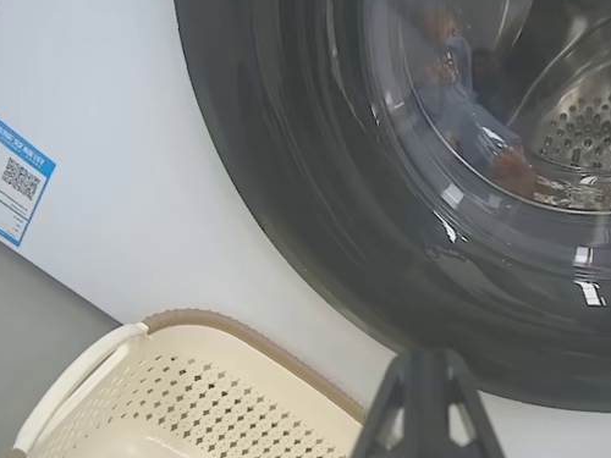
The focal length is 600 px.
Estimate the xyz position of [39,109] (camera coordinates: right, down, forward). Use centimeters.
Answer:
(-19.7, -8.9, 51.9)

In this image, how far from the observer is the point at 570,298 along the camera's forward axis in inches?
16.09

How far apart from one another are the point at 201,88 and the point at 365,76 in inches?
4.37

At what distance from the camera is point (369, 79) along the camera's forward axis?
0.411 meters

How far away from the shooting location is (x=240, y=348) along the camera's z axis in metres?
0.506

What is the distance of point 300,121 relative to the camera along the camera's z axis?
41.8 cm

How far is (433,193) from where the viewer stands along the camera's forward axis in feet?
1.410

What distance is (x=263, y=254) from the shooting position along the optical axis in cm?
50.3

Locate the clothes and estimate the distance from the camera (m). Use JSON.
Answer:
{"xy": [461, 119], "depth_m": 0.415}

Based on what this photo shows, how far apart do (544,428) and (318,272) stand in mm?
233

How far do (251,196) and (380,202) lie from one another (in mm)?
96

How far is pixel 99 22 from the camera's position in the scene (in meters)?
0.464

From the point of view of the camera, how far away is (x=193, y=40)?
0.420 m

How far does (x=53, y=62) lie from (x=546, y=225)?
37.9cm

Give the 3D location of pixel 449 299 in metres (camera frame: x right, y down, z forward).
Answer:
(0.104, 0.052, 0.428)
